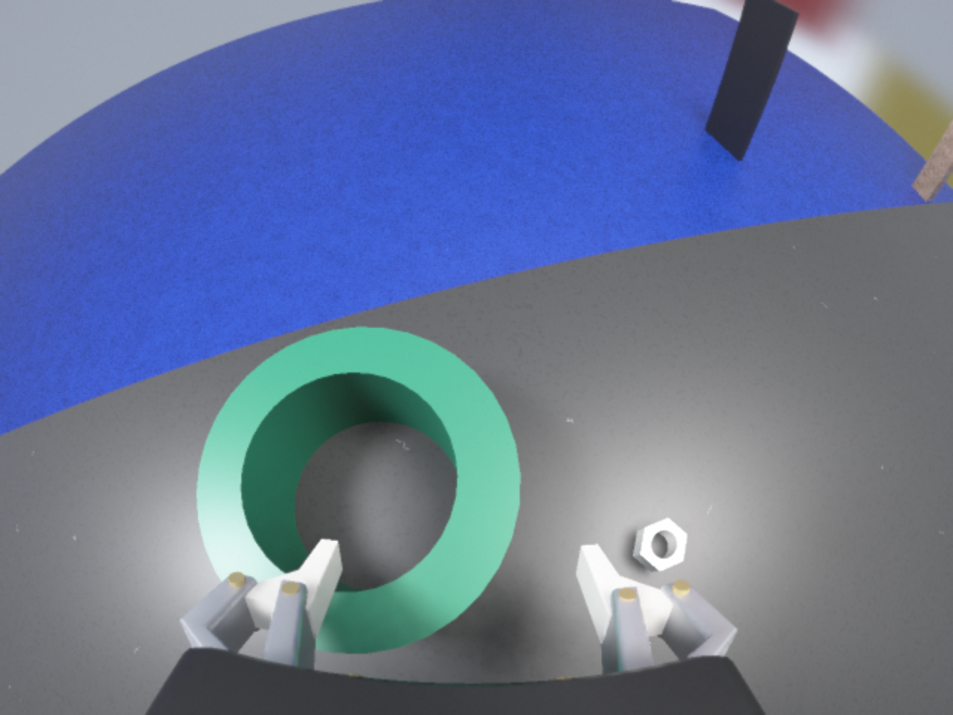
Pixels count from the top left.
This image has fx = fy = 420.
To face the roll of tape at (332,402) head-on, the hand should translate 5.2 centimeters to the left and 2.9 centimeters up.
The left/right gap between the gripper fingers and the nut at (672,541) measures 8.8 centimeters to the right.
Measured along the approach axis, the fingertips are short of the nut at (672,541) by 3.6 centimeters.
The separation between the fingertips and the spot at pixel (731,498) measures 13.6 centimeters.
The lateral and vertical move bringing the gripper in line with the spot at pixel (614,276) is 8.7 centimeters to the right and 7.9 centimeters up.
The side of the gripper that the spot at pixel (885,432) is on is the right.
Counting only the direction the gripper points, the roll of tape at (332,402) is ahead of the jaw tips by 6.2 centimeters.
